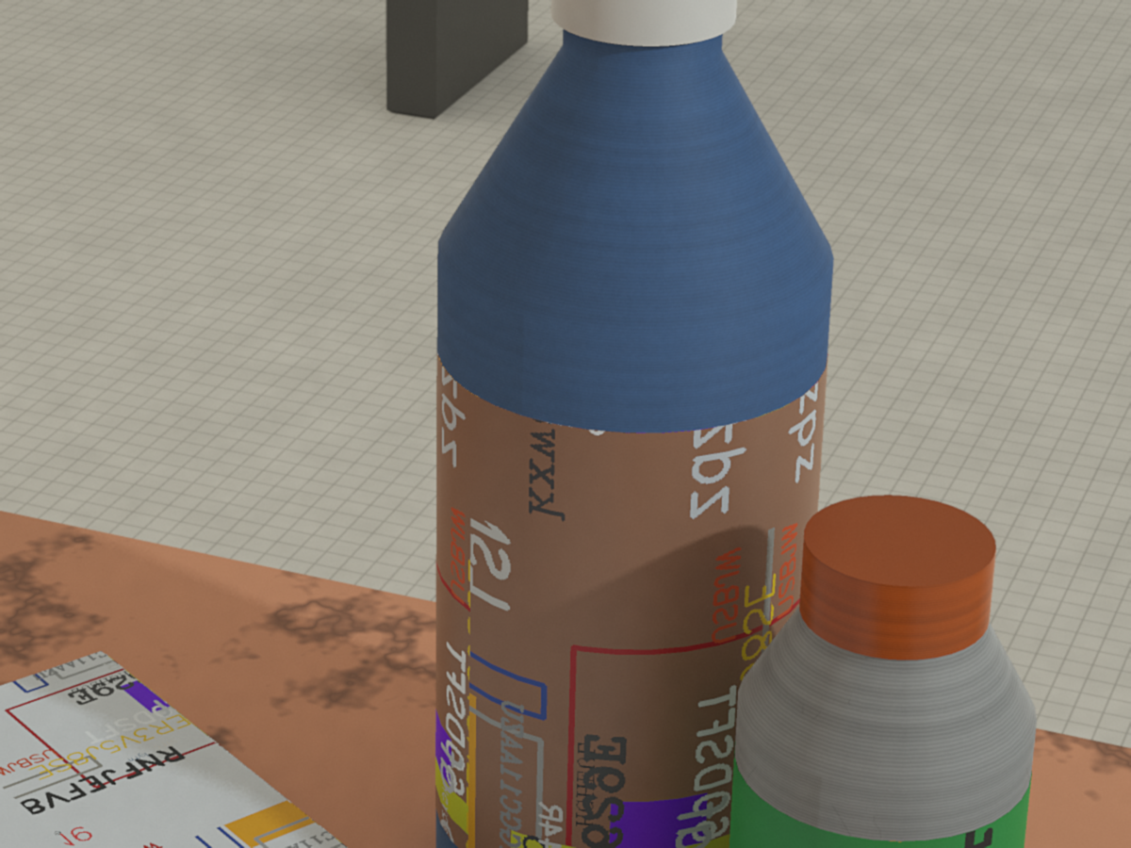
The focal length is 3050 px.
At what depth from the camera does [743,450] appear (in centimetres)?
49.9

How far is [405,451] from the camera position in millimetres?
2343

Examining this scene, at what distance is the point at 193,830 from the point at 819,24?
2789mm

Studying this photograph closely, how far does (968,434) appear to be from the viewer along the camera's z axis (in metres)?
2.390

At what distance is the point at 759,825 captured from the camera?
485 millimetres

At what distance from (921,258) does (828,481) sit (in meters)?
0.448

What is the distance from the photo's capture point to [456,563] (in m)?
0.522

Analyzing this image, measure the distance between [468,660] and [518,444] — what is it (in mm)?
47

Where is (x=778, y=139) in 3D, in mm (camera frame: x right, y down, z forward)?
(206, -276, 2960)

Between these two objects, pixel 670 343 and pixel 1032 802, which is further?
pixel 1032 802

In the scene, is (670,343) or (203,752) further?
(203,752)

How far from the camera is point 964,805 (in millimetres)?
473

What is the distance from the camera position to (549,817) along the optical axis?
52.7 centimetres

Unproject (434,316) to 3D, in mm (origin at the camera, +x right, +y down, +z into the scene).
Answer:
(-111, -91, 2571)

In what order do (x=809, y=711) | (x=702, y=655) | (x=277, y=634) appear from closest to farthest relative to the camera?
(x=809, y=711) → (x=702, y=655) → (x=277, y=634)

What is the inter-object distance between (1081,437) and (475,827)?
1.899 meters

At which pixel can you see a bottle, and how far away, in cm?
(886, 693), 47.0 cm

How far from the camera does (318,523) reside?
2.236 m
